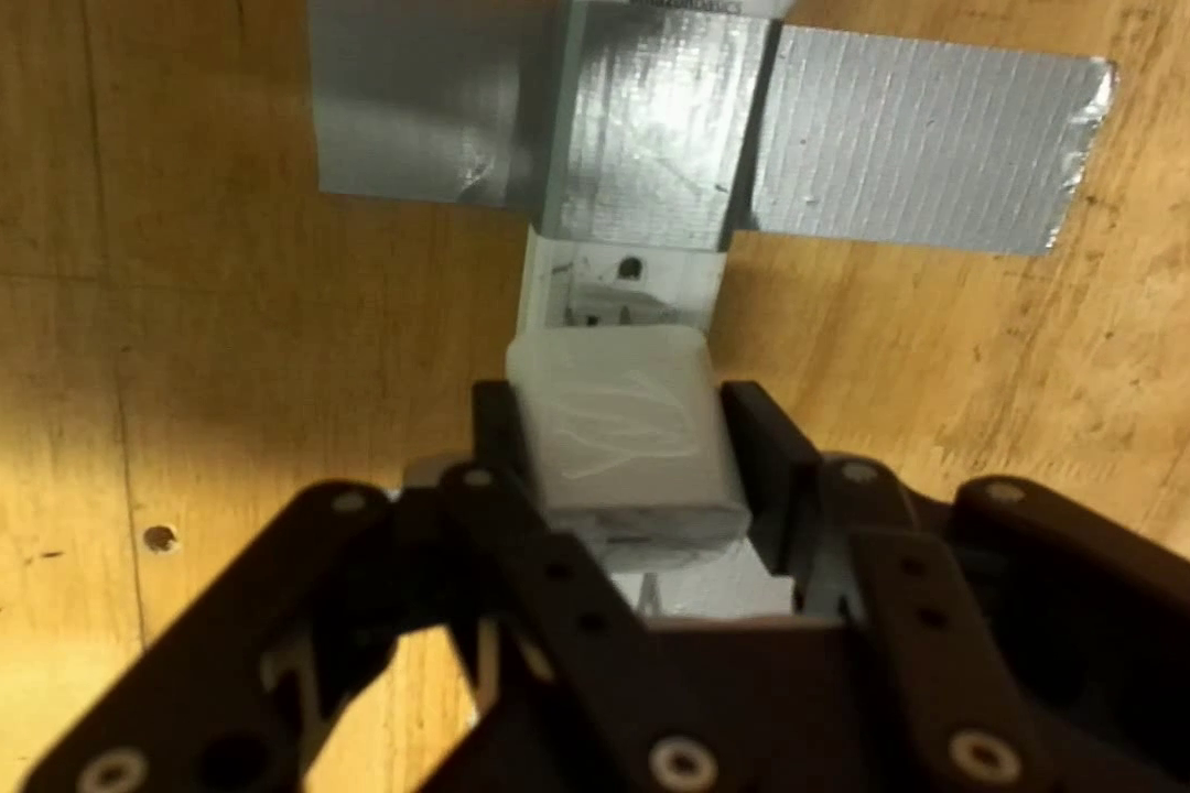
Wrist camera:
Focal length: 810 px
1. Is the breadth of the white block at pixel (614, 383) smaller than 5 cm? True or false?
true
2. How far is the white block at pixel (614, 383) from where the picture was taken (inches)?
6.4
